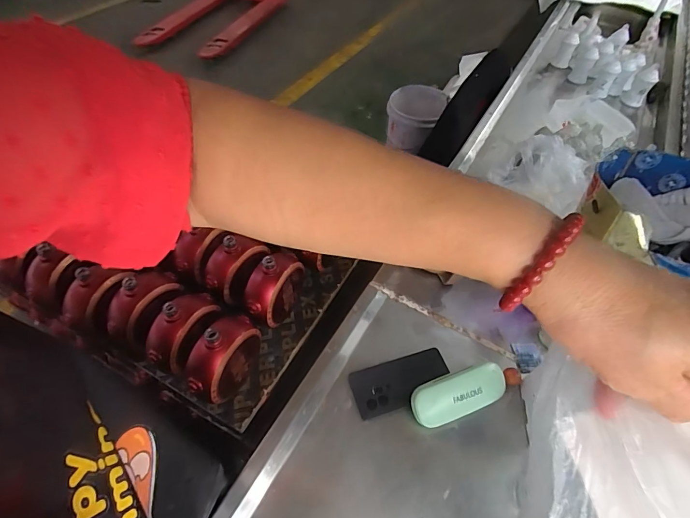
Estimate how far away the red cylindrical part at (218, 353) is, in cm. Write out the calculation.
Opposite edges: (246, 316), (196, 392)
True size across the view ≈ 15.1 cm
Size in pixels = √((246 − 196)² + (392 − 316)²) = 91 px
Focal length ≈ 380 px
Distance from the camera = focal length × true size / size in pixels = 380 × 15.1 / 91 = 63.1 cm
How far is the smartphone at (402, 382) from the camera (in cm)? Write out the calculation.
Opposite edges: (353, 398), (446, 365)
True size across the view ≈ 16.1 cm
Size in pixels = √((446 − 353)² + (398 − 365)²) = 99 px
Distance from the camera = focal length × true size / size in pixels = 380 × 16.1 / 99 = 61.8 cm
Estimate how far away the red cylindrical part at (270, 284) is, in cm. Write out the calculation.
Opposite edges: (292, 253), (262, 322)
True size across the view ≈ 14.0 cm
Size in pixels = √((292 − 262)² + (322 − 253)²) = 75 px
Distance from the camera = focal length × true size / size in pixels = 380 × 14.0 / 75 = 70.9 cm
